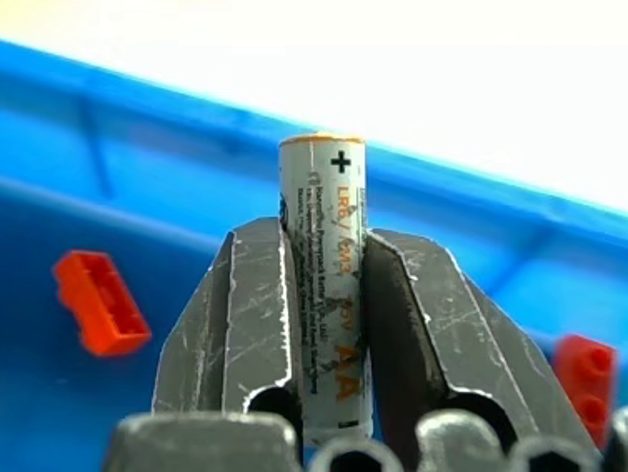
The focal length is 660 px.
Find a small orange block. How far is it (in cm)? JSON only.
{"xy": [94, 294], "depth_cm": 17.8}
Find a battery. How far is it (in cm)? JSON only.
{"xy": [323, 165], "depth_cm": 9.2}
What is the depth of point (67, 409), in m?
0.18
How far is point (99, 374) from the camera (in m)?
0.18
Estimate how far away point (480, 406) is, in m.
0.06
